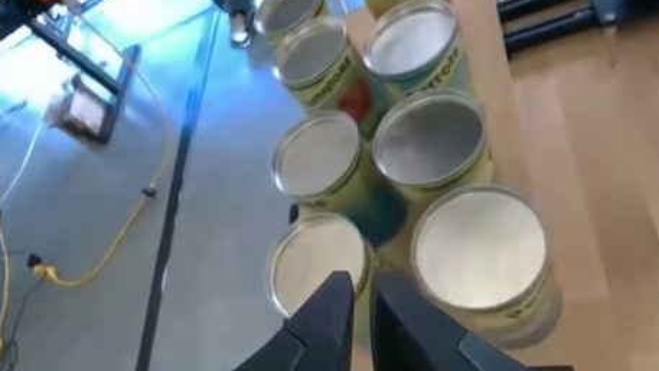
<question>A scanner reads this picture one horizontal line at a time, beginning with the top line. Which of the yellowish can at (479, 253) or the blue-and-green labelled can at (431, 147) does it reach first? Format: JSON</question>
<answer>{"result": "the blue-and-green labelled can"}</answer>
<question>On a centred gripper, which side is a bumper pad against the yellowish can at (479, 253) least needed, right or left? Format: JSON</question>
<answer>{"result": "left"}</answer>
<question>Treating the picture as a map oriented with south at the top, which is further south: the yellowish can at (479, 253) or the blue-and-green labelled can at (431, 147)? Format: JSON</question>
<answer>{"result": "the blue-and-green labelled can"}</answer>
